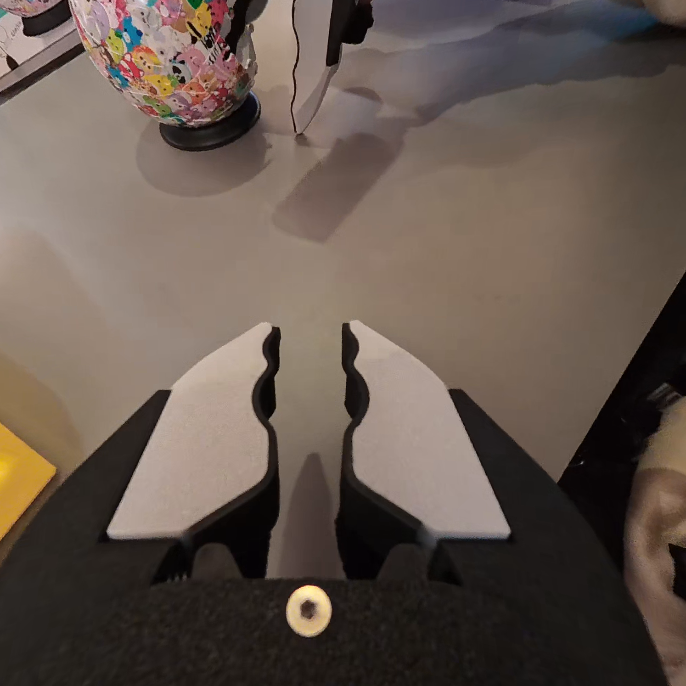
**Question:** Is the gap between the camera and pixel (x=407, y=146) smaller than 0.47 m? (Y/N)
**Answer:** Y

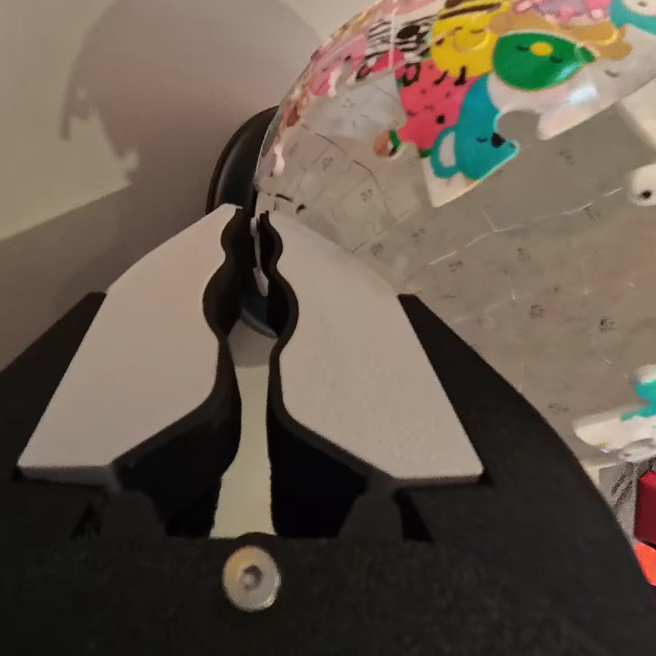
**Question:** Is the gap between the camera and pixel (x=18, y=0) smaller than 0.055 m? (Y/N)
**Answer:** N

